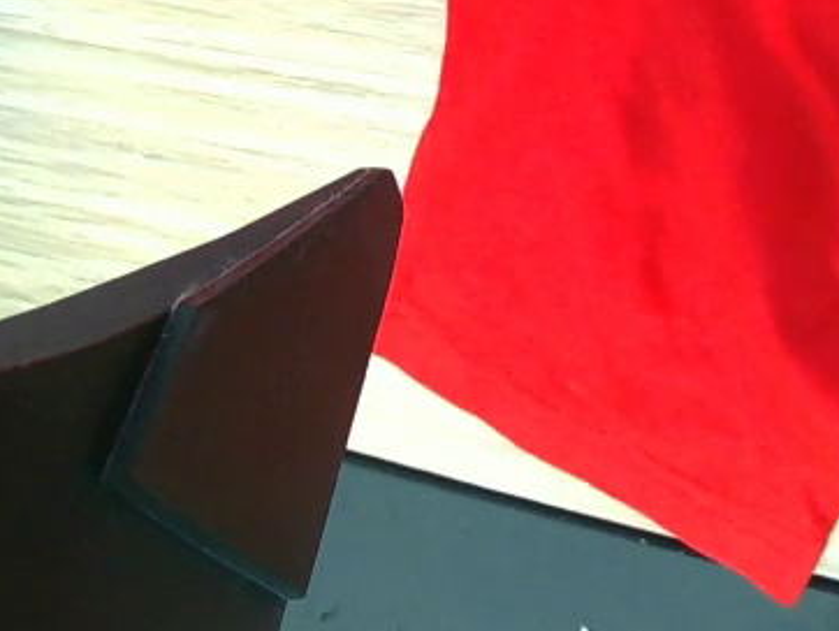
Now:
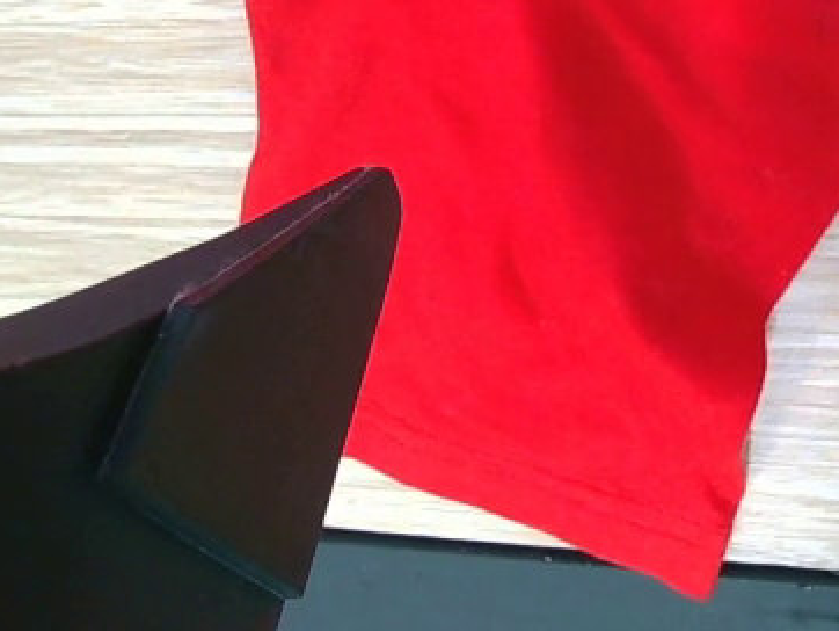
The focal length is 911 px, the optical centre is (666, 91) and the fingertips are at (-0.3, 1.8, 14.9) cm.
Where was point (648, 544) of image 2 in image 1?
[743, 543]
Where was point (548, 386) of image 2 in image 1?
[672, 379]
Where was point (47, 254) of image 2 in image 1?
[222, 179]
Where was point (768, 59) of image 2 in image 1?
out of view
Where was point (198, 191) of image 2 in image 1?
[370, 144]
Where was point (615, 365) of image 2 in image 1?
[741, 370]
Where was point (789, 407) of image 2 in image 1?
out of view
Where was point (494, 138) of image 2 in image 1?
[660, 140]
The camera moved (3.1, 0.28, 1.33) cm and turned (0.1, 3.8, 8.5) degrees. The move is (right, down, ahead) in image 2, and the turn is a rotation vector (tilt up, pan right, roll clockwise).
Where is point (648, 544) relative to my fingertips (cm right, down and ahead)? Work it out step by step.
Match in image 1: (743, 543)
Lens distortion: small
With the camera's turn undone = (743, 543) rotated by (-0.1, -3.8, -8.5) degrees = (748, 531)
Shift in x = 748 − 648 = 100 px
Pixels from centre = 748 − 666 = 82 px
Depth = (focal length × move right − pixels from centre × move ahead) / shift = (911 × 3.1 − 82 × 1.33) / 100 = (2824.1 − 109.06) / 100 = 2715.04 / 100 = 27.2 cm
Right of the camera = (x − centre x) × depth / focal length = (648 − 666) × 27.2 / 911 = -0.5 cm
Down from the camera = (y − centre y) × depth / focal length = (544 − 91) × 27.2 / 911 = 13.5 cm
Offset = (right, down, depth) − fingertips = (-0.5, 13.5, 27.2) − (-0.3, 1.8, 14.9) = (-0.2, 11.7, 12.3) cm
Would closing now pinch that exact spot? no
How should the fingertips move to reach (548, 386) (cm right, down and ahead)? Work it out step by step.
Match in image 1: (672, 379)
Lens distortion: small
With the camera's turn undone = (672, 379) rotated by (-0.1, -3.8, -8.5) degrees = (654, 381)
Shift in x = 654 − 548 = 106 px
Pixels from centre = 654 − 666 = -12 px
Depth = (focal length × move right − pixels from centre × move ahead) / shift = (911 × 3.1 − (-12) × 1.33) / 106 = (2824.1 − (-15.96)) / 106 = 2840.06 / 106 = 26.8 cm
Right of the camera = (x − centre x) × depth / focal length = (548 − 666) × 26.8 / 911 = -3.5 cm
Down from the camera = (y − centre y) × depth / focal length = (386 − 91) × 26.8 / 911 = 8.7 cm
Offset = (right, down, depth) − fingertips = (-3.5, 8.7, 26.8) − (-0.3, 1.8, 14.9) = (-3.2, 6.9, 11.9) cm
Would closing now pinch that exact spot? no
